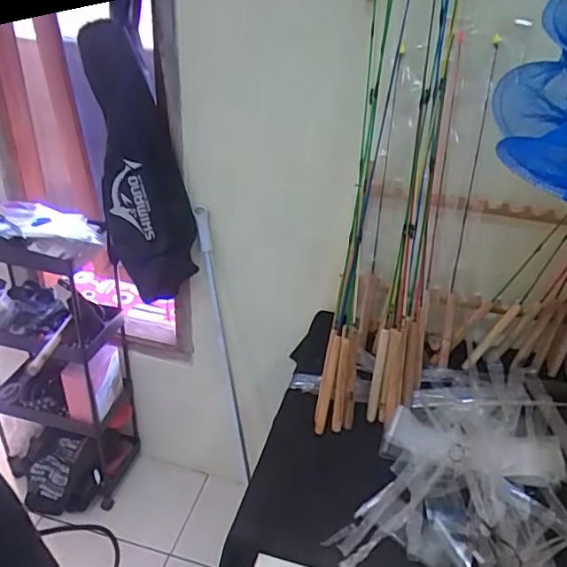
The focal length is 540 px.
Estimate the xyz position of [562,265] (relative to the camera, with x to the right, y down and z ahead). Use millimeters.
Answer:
(527, -34, 1021)

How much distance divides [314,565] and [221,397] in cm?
72.5

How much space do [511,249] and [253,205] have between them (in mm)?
692

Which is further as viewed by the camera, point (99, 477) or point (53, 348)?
point (99, 477)

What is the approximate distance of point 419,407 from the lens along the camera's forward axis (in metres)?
0.988

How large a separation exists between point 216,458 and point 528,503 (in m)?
0.970

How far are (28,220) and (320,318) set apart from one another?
705 millimetres

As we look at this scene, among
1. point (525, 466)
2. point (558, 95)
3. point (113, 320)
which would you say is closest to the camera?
point (558, 95)

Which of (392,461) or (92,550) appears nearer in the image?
(392,461)

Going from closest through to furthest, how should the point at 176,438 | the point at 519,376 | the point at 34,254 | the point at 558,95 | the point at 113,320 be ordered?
the point at 558,95 → the point at 519,376 → the point at 34,254 → the point at 113,320 → the point at 176,438

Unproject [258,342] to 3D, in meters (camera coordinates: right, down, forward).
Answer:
(-0.074, 0.173, 1.584)

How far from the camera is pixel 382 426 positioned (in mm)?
953

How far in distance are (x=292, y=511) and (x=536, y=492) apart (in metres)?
0.395

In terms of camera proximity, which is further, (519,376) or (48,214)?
(48,214)

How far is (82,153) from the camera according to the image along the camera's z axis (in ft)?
4.756

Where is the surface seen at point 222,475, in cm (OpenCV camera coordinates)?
(-18.4, 58.1, 163.4)

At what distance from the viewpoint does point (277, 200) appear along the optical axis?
1.373 metres

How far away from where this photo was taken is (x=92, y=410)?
1375 mm

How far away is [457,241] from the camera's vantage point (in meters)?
1.100

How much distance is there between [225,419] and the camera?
1.480 meters

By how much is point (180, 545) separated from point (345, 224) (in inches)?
39.57

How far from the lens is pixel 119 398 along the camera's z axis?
62.59 inches

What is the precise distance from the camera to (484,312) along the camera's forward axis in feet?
3.554
